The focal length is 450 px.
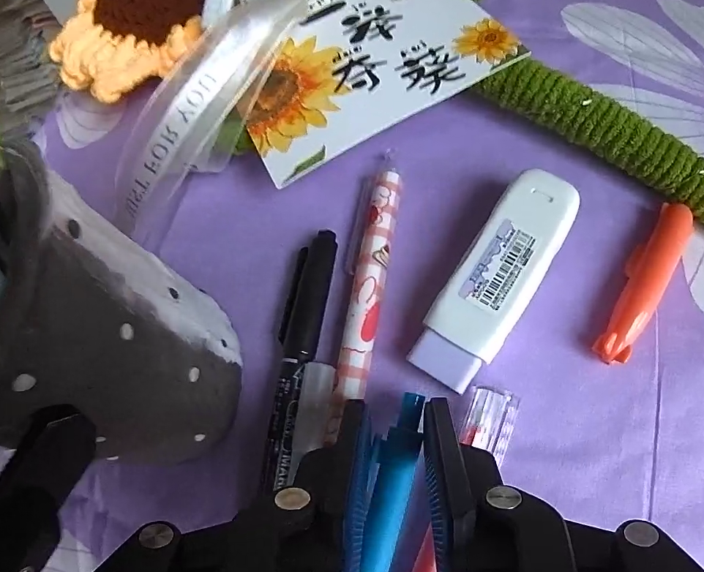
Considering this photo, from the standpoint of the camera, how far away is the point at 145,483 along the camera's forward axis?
0.145m

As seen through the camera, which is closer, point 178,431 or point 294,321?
point 178,431

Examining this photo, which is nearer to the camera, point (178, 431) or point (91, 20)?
point (178, 431)

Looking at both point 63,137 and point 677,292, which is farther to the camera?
point 63,137

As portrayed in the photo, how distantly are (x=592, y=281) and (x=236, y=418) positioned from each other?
131 millimetres

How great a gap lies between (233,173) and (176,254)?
1.68 inches

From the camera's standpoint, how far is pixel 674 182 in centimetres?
12.9

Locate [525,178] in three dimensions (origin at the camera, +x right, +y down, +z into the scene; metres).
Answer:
(0.056, -0.036, 0.137)

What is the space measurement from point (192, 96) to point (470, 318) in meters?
0.124

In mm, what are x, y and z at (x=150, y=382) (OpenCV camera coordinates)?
(-53, 25, 107)

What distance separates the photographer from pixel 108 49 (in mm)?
203

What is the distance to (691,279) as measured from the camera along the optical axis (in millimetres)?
129

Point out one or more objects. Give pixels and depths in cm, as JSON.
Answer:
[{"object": "blue pen", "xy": [373, 557], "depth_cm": 11.1}]

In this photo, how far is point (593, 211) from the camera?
147 mm

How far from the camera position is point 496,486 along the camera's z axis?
7.9cm

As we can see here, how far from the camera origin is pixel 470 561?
6.5 cm

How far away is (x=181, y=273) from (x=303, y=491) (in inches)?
4.84

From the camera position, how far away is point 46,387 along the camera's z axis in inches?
3.00
